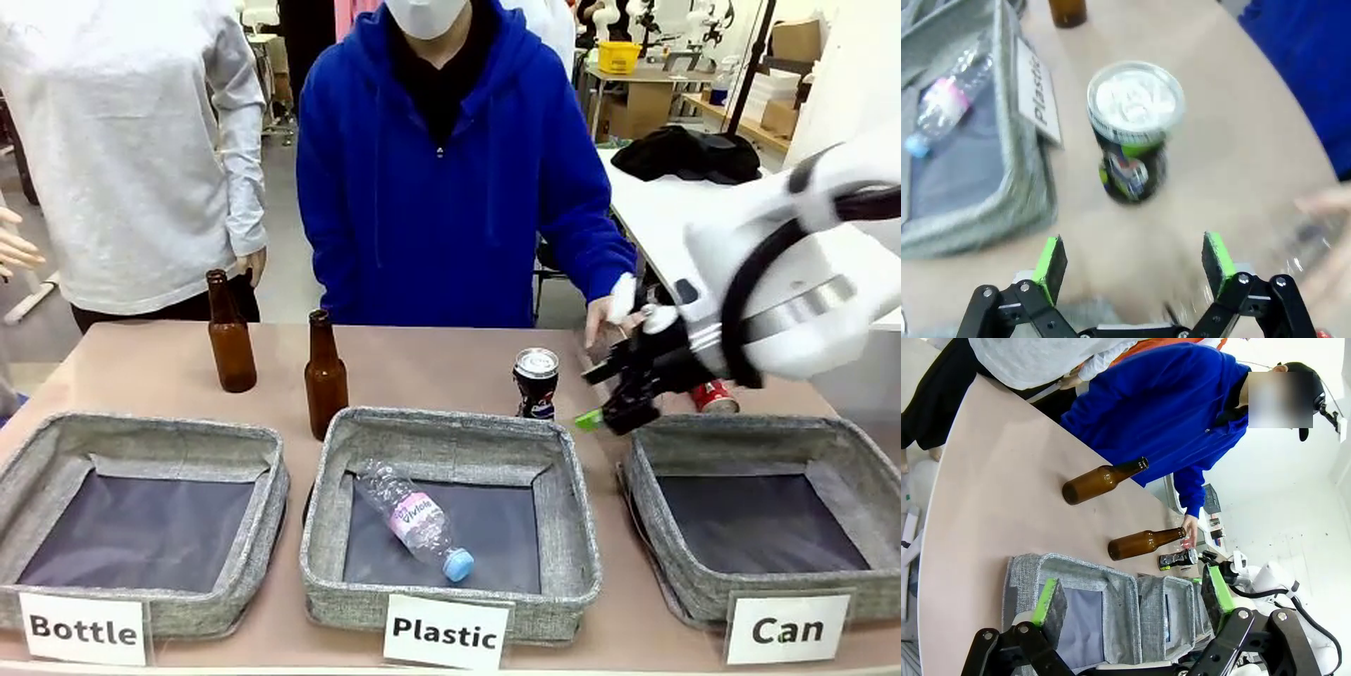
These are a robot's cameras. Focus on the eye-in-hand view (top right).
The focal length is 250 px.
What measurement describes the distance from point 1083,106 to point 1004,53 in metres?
0.119

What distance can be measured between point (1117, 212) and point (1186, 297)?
10.9 centimetres

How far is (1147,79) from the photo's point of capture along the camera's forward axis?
0.141 m

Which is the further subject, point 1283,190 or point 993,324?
point 1283,190

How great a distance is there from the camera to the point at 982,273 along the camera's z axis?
0.713 ft

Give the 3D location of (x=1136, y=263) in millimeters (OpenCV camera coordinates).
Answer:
(10, 84, 231)

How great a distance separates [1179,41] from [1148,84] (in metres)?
0.252

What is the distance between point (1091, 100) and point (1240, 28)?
37.9cm

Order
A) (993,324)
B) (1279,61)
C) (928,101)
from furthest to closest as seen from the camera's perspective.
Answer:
(1279,61), (928,101), (993,324)

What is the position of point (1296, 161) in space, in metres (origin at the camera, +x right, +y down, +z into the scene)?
(0.217, -0.016, 0.275)

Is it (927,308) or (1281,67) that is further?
(1281,67)

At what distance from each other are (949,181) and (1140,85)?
24.4cm

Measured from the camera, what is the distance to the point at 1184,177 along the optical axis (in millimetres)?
263

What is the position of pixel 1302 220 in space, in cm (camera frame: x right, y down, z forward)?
(21.0, 5.5, 24.9)

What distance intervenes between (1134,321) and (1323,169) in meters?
0.305

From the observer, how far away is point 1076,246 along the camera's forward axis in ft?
0.768

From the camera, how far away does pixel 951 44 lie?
270mm

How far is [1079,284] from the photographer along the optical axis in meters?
0.222

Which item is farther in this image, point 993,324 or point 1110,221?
point 1110,221

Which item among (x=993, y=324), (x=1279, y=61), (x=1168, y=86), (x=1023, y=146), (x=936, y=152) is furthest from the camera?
(x=1279, y=61)

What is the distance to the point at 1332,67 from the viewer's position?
0.247m

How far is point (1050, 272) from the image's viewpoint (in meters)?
0.109

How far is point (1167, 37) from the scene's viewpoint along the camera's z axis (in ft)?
1.109
